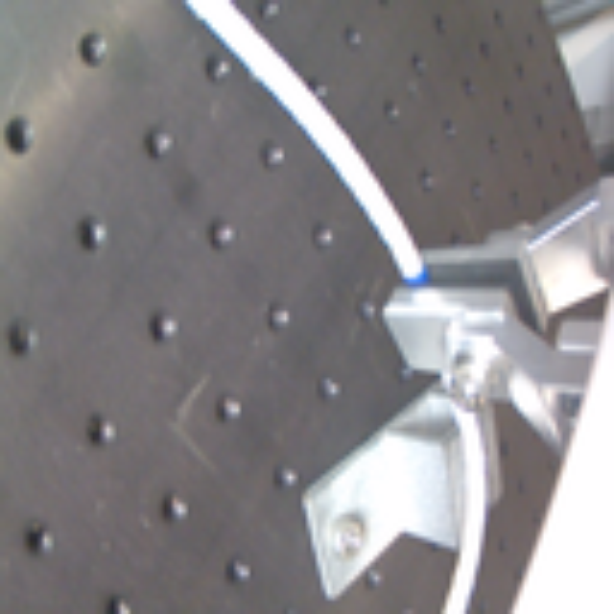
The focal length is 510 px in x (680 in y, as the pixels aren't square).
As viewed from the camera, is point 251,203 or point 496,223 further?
point 496,223

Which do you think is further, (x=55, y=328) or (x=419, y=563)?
(x=419, y=563)

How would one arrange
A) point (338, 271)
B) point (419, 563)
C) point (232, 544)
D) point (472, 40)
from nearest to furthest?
point (232, 544), point (338, 271), point (419, 563), point (472, 40)

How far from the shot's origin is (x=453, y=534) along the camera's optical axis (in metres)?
0.149

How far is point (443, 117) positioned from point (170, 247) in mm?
120

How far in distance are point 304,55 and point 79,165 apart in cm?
7.4

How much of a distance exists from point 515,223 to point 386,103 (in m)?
0.090

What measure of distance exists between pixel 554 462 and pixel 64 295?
243 millimetres

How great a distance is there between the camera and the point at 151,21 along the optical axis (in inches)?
4.69

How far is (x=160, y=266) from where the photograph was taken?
0.396ft

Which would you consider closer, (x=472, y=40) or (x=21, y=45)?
(x=21, y=45)

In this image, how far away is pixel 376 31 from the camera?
16.8cm

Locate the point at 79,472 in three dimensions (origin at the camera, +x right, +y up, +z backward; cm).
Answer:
(-5.1, -2.8, -10.7)

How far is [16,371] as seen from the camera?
10.0 centimetres

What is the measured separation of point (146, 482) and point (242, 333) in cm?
3.9

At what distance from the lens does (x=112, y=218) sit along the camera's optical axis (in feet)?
0.372

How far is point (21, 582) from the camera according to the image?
0.098 metres

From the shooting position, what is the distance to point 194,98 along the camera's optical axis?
0.127 m

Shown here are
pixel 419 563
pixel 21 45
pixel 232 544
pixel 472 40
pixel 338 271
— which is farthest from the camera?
pixel 472 40

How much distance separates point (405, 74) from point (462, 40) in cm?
4.5

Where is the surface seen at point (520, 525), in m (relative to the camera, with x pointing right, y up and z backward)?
(0.105, -0.078, -0.225)

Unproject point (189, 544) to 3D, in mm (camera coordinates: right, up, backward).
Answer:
(-29, -45, -124)

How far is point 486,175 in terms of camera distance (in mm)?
208
